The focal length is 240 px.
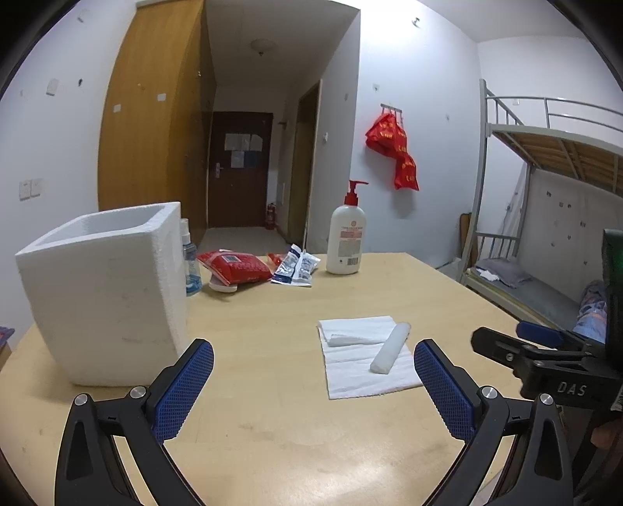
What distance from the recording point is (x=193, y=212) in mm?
2420

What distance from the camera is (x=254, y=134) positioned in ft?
11.478

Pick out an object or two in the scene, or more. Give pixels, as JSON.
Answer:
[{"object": "foam box", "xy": [105, 292]}]

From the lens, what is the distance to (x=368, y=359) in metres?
0.271

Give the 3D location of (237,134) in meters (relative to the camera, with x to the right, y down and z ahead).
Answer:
(-1.260, -2.300, 3.407)

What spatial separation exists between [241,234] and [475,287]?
322.5 cm

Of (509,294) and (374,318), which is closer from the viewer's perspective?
(374,318)

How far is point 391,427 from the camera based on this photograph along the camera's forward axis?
0.181m

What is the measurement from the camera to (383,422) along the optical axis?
0.617ft

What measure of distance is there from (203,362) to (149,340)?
0.127m

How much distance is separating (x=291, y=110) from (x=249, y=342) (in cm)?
369.0

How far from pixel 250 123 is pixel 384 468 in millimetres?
4344

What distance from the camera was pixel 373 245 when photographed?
1.876m

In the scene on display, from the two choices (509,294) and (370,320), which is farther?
(509,294)

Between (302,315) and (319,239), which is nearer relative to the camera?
(302,315)

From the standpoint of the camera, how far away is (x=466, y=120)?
1.700 m

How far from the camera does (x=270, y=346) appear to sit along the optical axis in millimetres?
285

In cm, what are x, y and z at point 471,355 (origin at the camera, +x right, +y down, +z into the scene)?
(22.9, 12.2, 27.6)
